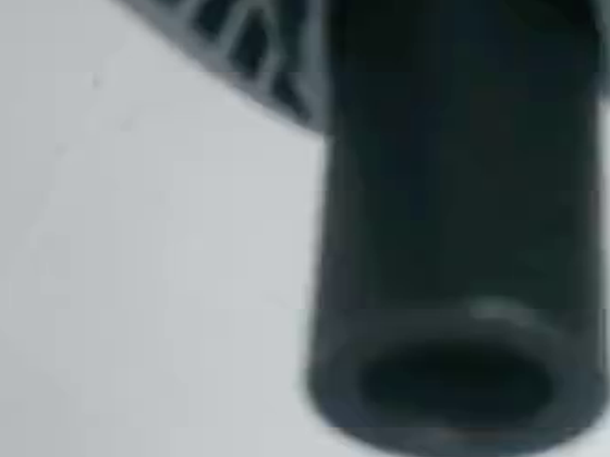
depth reading for the point at (531, 139): 3.5 inches
depth margin the point at (63, 58) over the point at (527, 52): 7.8 inches
estimated depth of the point at (531, 41): 3.7 inches
lens-to-point at (296, 178) distance: 11.5 inches
the point at (427, 106) distance from lens: 3.6 inches
